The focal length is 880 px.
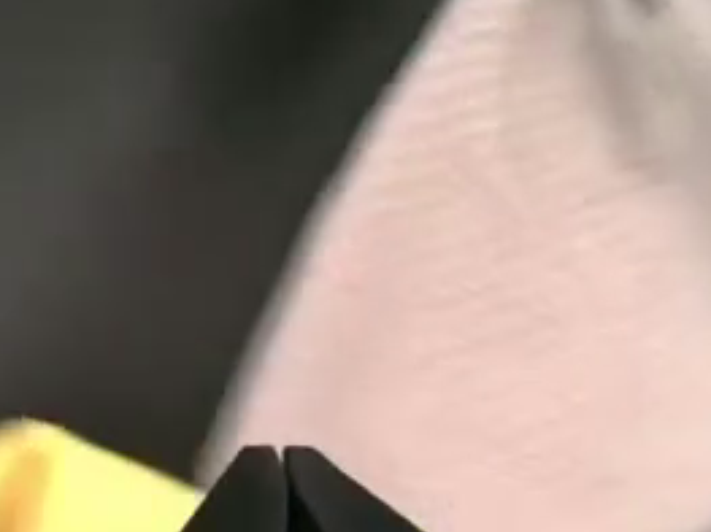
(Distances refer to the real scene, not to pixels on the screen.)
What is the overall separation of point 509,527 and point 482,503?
1.2 cm

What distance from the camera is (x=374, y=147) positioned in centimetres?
26.4

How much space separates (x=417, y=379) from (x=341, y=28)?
0.112 meters

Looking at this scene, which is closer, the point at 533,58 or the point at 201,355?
the point at 201,355

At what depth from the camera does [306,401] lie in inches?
9.20

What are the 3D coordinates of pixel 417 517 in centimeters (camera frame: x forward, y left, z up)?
(24.8, -1.7, -7.1)

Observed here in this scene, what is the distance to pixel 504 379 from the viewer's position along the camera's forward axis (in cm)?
27.3

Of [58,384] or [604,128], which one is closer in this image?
[58,384]

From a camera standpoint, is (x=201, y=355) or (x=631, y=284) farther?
(x=631, y=284)

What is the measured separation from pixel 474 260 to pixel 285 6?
0.097 metres

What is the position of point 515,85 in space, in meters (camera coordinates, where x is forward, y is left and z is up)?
(0.295, -0.049, 0.057)

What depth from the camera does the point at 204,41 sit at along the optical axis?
0.260m

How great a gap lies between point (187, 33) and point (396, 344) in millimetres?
109

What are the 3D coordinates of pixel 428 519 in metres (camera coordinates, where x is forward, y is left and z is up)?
(0.250, -0.020, -0.072)

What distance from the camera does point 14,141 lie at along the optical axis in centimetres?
22.8

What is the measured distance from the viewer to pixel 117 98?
0.244m

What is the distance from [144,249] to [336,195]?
0.062 metres

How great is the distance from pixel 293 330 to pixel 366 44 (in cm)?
10.2

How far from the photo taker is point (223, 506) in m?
0.084

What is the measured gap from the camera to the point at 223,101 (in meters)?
0.259

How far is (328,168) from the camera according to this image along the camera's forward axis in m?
0.270
